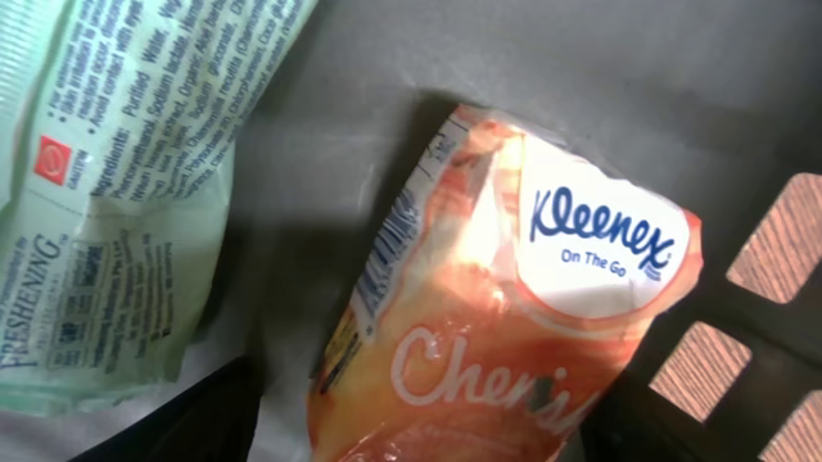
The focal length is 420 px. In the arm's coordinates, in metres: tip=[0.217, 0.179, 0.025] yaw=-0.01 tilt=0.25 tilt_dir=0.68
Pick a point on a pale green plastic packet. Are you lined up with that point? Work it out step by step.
Pale green plastic packet: at (135, 76)
Where the gripper would land: (408, 379)
Gap right in the picture: about -0.040 m
Gap up in the picture: about 0.064 m
Picture right, in the arm's axes = (cos(yaw), sin(yaw)) = (cos(-0.01), sin(-0.01)) = (1.000, -0.010)
Picture up, in the arm's axes = (-sin(yaw), cos(yaw)) = (0.010, 1.000)
Move = gap right * picture right + gap up * picture up = -0.040 * (1.000, -0.010) + 0.064 * (0.010, 1.000) = (-0.039, 0.064) m
Target = tip + move = (0.217, 0.179) + (-0.039, 0.064) = (0.178, 0.243) m
Distance to move = sqrt((-0.039)^2 + 0.064^2) = 0.075 m
Lined up (within 0.02 m)? 0.075 >= 0.02, so no
